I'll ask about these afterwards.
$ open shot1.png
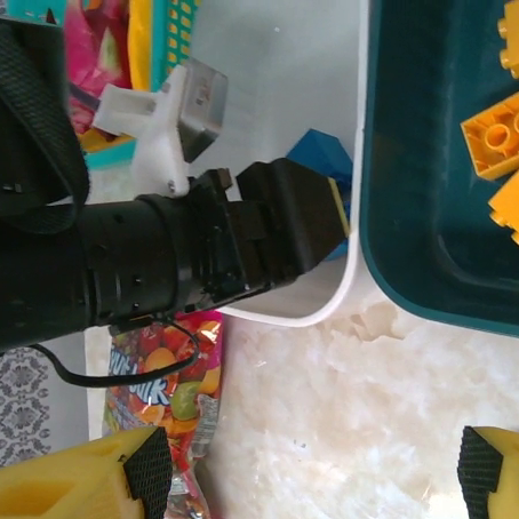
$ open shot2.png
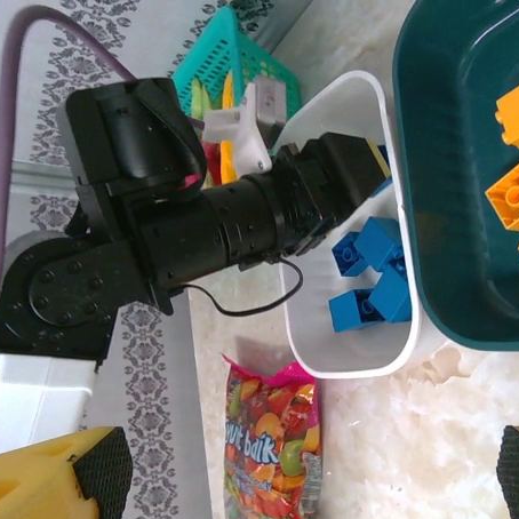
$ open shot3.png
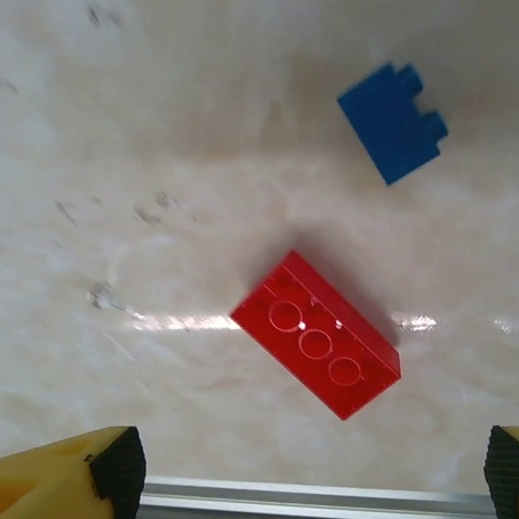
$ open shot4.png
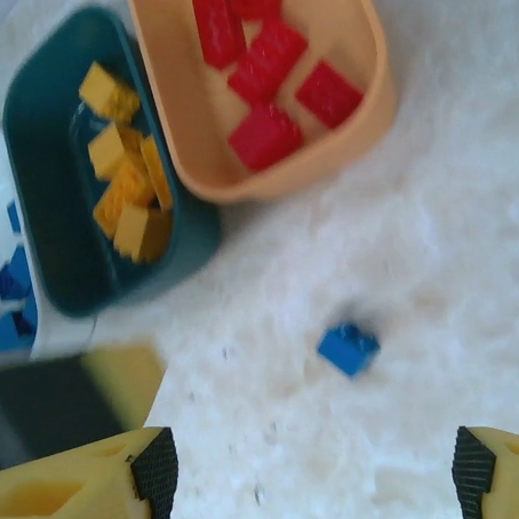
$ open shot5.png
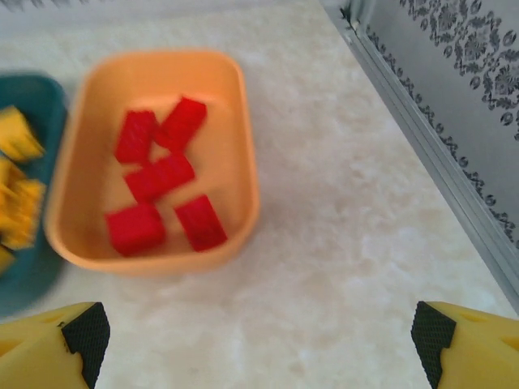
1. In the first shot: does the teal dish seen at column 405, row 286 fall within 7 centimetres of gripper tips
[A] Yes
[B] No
[B] No
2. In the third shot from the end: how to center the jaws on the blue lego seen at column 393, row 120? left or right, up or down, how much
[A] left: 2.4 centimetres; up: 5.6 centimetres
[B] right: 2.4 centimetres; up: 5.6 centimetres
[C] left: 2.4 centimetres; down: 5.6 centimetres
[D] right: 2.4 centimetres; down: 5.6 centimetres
[B] right: 2.4 centimetres; up: 5.6 centimetres
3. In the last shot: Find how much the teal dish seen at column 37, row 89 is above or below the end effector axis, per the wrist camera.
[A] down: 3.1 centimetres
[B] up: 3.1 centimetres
[B] up: 3.1 centimetres
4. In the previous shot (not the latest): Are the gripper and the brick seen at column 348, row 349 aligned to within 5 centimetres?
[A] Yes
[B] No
[B] No
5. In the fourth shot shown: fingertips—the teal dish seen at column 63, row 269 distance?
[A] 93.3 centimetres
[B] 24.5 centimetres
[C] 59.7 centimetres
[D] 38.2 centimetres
[D] 38.2 centimetres
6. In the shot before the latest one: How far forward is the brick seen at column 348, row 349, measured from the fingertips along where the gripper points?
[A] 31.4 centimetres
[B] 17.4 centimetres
[B] 17.4 centimetres
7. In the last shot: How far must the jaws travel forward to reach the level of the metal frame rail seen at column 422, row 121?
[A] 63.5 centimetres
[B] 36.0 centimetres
[B] 36.0 centimetres
